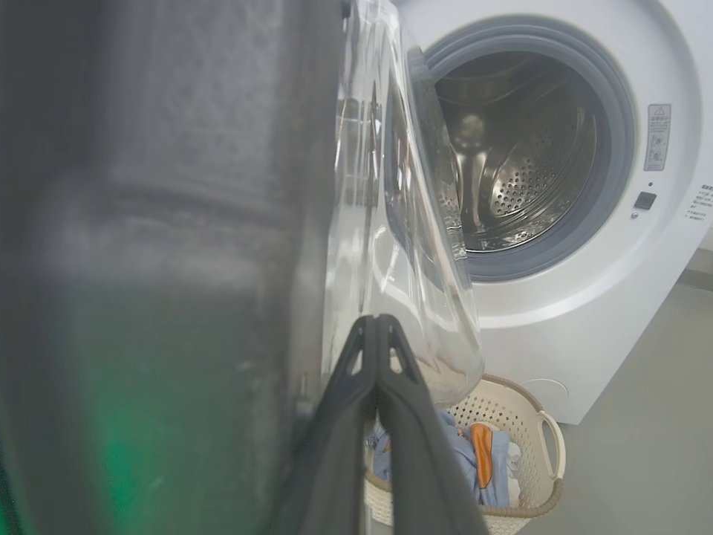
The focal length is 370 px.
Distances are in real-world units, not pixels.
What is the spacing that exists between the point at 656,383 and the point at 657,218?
1.791 ft

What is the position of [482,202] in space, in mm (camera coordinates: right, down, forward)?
(172, -90, 495)

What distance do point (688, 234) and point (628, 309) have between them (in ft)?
0.42

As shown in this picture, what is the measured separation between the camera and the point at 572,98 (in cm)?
39.2

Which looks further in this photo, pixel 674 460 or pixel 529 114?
pixel 674 460

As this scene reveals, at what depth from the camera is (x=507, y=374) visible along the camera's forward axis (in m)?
0.61

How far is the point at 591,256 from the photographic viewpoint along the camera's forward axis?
0.49 m

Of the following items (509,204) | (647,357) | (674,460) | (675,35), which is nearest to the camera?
(675,35)

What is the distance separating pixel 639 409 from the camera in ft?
2.33

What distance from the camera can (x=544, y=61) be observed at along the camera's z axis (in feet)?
1.24

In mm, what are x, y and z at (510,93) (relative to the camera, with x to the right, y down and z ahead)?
(178, -203, 410)

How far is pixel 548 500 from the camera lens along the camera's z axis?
0.44m

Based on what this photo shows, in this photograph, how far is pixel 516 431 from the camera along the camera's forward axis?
571mm

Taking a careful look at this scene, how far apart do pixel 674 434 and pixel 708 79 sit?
0.66m

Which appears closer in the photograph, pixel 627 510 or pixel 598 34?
pixel 598 34

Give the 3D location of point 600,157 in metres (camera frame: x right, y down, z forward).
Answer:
(0.294, -0.133, 0.419)

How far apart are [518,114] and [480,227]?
15.5 cm

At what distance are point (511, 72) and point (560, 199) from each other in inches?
6.84

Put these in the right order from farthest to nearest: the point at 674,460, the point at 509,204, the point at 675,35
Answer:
the point at 674,460, the point at 509,204, the point at 675,35

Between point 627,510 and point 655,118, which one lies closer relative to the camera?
point 655,118

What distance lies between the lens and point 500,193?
48.3cm

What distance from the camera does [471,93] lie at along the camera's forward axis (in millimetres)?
419

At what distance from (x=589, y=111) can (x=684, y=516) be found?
0.65 metres
